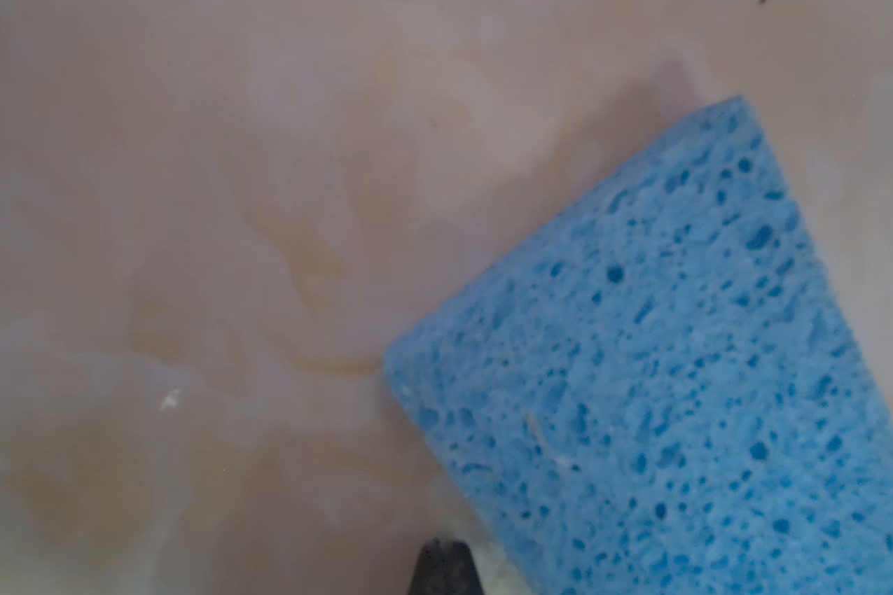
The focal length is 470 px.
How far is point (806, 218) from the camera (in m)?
0.097
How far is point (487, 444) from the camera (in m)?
0.083
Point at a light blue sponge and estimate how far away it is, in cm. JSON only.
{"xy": [638, 393], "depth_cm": 8.4}
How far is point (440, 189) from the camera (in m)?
0.086
